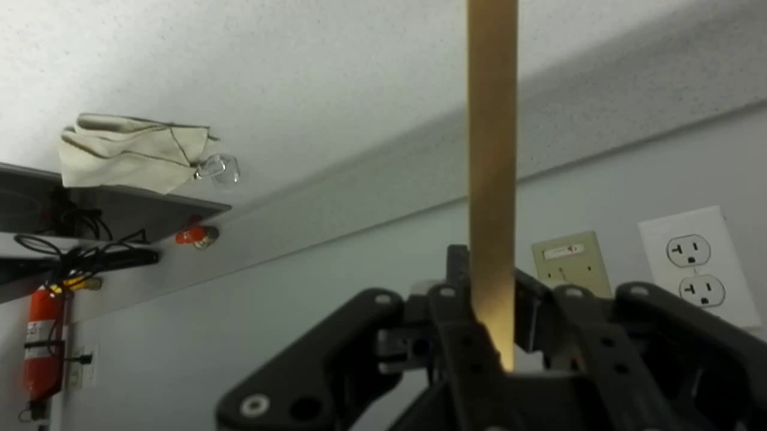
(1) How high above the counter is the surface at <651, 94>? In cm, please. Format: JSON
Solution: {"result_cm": 6.0}
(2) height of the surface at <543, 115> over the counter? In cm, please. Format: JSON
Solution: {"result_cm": 3.8}
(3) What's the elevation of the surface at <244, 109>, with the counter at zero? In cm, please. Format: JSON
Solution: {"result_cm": 0.0}
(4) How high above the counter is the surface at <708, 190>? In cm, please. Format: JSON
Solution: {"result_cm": 16.6}
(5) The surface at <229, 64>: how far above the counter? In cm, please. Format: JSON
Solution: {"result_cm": 0.0}
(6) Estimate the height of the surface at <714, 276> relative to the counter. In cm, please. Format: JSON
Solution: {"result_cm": 24.5}
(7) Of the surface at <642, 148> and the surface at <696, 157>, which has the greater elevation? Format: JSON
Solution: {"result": "surface at <696, 157>"}
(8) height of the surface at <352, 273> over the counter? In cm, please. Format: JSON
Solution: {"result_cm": 15.8}
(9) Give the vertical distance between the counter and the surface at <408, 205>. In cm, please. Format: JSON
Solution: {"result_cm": 8.9}
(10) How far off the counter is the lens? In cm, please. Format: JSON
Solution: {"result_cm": 27.3}
